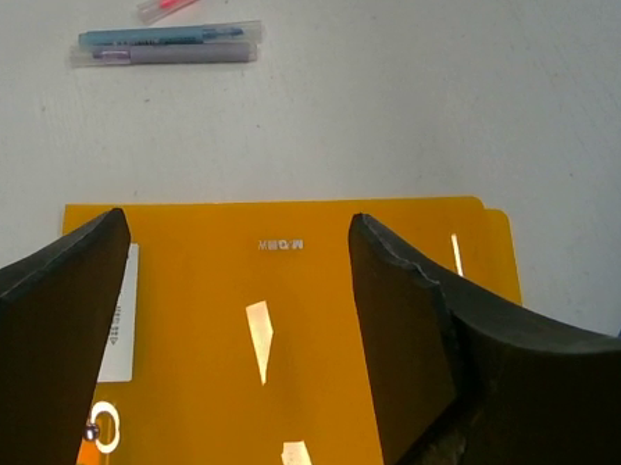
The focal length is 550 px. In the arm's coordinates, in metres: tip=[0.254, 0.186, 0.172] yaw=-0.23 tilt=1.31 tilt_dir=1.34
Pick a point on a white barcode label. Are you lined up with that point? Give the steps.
White barcode label: at (116, 369)
Spot straight below the gripper: (247, 314)
Gap right in the image ≈ -0.065 m
Gap up in the image ≈ -0.029 m
Image right, in the arm's axes = (cos(yaw), sin(yaw)) = (cos(-0.23), sin(-0.23)) = (0.974, -0.228)
Image up, in the arm's axes = (-sin(yaw), cos(yaw)) = (0.228, 0.974)
Move = gap right * image right + gap up * image up = -0.065 * (0.974, -0.228) + (-0.029) * (0.228, 0.974) = (-0.070, -0.013) m
Goal = tip + move = (0.254, 0.186) + (-0.070, -0.013) = (0.184, 0.173) m
Length of the move = sqrt((-0.070)^2 + (-0.013)^2) = 0.071 m
Lined up (within 0.02 m)? 0.071 >= 0.02, so no
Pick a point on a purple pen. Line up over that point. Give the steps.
Purple pen: at (150, 11)
Spot straight below the gripper: (247, 314)
Gap right in the image ≈ -0.068 m
Gap up in the image ≈ 0.196 m
Image right, in the arm's axes = (cos(yaw), sin(yaw)) = (cos(-0.23), sin(-0.23)) = (0.974, -0.228)
Image up, in the arm's axes = (-sin(yaw), cos(yaw)) = (0.228, 0.974)
Move = gap right * image right + gap up * image up = -0.068 * (0.974, -0.228) + 0.196 * (0.228, 0.974) = (-0.022, 0.206) m
Goal = tip + move = (0.254, 0.186) + (-0.022, 0.206) = (0.232, 0.392) m
Length of the move = sqrt((-0.022)^2 + 0.206^2) = 0.207 m
Lined up already (within 0.02 m)? 0.207 >= 0.02, so no
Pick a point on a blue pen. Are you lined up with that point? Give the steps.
Blue pen: at (239, 32)
Spot straight below the gripper: (247, 314)
Gap right in the image ≈ -0.008 m
Gap up in the image ≈ 0.178 m
Image right, in the arm's axes = (cos(yaw), sin(yaw)) = (cos(-0.23), sin(-0.23)) = (0.974, -0.228)
Image up, in the arm's axes = (-sin(yaw), cos(yaw)) = (0.228, 0.974)
Move = gap right * image right + gap up * image up = -0.008 * (0.974, -0.228) + 0.178 * (0.228, 0.974) = (0.033, 0.175) m
Goal = tip + move = (0.254, 0.186) + (0.033, 0.175) = (0.287, 0.361) m
Length of the move = sqrt(0.033^2 + 0.175^2) = 0.178 m
Lined up (within 0.02 m)? 0.178 >= 0.02, so no
